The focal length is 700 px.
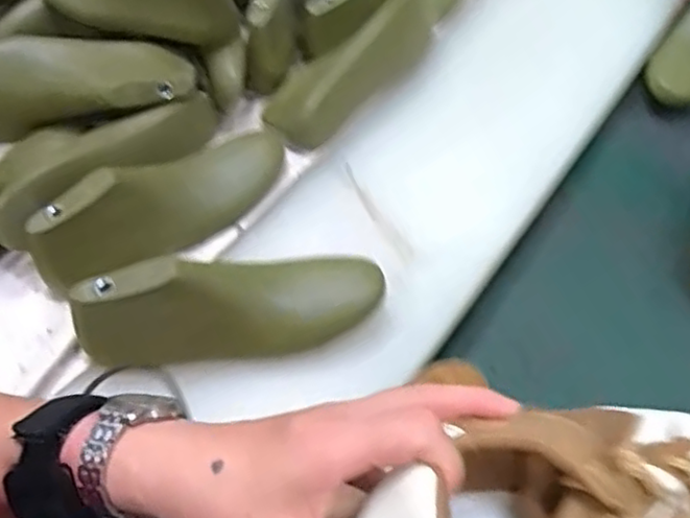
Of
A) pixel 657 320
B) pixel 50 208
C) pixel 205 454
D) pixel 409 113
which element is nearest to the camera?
pixel 205 454

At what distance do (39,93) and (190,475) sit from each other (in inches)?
24.28

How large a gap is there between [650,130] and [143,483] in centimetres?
79.9

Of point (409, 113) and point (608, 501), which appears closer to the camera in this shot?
point (608, 501)

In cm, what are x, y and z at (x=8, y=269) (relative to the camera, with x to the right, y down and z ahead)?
(-32.9, 1.1, 68.9)

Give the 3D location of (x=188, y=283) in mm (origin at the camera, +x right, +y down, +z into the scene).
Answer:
(-129, 20, 579)

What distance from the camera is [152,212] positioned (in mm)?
681

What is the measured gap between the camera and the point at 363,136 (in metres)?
0.79

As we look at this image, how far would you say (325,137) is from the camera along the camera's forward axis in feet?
2.59

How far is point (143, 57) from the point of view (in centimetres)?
78.3

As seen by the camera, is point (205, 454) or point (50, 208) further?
point (50, 208)

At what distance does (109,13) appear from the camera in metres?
0.84

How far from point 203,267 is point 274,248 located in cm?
14.0

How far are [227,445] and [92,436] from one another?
0.06 metres

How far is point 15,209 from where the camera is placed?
2.155 ft

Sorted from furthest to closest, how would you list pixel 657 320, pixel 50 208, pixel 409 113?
pixel 409 113 > pixel 657 320 > pixel 50 208

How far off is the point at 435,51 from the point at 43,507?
70.5cm

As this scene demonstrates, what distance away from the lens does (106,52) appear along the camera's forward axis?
2.560 ft

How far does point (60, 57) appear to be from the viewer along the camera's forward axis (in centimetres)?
76.3

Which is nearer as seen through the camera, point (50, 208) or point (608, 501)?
point (608, 501)

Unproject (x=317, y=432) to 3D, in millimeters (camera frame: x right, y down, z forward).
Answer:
(-11, 68, 273)

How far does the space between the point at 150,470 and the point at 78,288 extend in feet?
1.08

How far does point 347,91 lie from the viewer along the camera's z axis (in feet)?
2.55
